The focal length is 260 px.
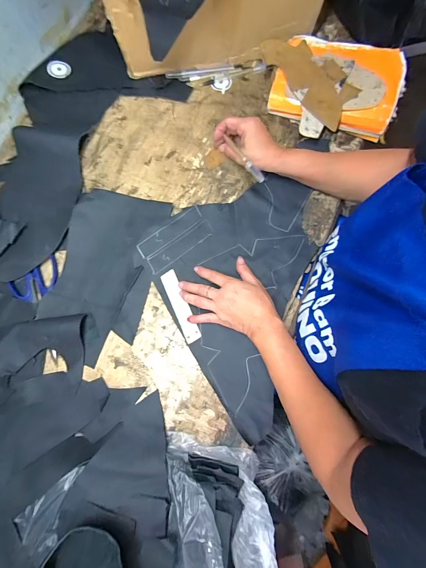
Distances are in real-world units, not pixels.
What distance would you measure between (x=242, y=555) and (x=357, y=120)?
0.667 metres

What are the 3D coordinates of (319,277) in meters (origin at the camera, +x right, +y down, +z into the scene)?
(0.154, -0.009, 0.380)

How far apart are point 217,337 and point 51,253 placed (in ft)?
1.015

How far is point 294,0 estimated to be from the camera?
42.4 centimetres

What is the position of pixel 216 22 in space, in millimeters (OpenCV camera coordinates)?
(6, -421, 424)

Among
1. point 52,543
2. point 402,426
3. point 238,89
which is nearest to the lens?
point 402,426

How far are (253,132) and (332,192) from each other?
0.158m

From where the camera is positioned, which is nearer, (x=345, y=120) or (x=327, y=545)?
(x=345, y=120)

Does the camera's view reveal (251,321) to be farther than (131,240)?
No

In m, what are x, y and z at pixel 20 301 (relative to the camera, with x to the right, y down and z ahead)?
(-0.306, 0.027, 0.419)

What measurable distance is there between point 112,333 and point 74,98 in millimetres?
460

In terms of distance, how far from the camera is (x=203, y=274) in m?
0.413

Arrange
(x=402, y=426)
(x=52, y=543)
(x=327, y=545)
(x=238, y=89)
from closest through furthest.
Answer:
(x=402, y=426) < (x=52, y=543) < (x=238, y=89) < (x=327, y=545)

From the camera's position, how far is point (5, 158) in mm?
491

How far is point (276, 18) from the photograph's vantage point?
1.458 ft

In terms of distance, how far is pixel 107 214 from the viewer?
43.6cm

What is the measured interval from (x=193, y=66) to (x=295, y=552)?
1430 mm

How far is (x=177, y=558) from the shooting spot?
11.69 inches

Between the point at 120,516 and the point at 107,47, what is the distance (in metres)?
0.793

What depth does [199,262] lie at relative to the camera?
43.7 cm

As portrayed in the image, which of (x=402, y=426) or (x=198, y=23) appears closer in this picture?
(x=402, y=426)

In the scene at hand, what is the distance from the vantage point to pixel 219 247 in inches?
17.29

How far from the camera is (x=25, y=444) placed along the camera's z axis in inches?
14.31
